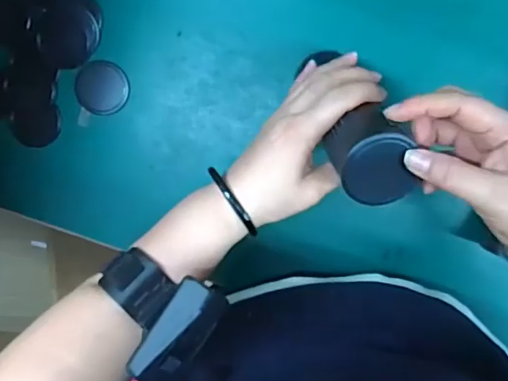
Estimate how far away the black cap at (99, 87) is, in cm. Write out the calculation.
Opposite edges: (74, 87), (130, 87)
True size ≈ 5.5 cm
Size in the image = 130 - 74 = 56 px
Focal length ≈ 520 px
Distance = focal length · true size / size in the image = 520 · 5.5 / 56 = 51.1 cm
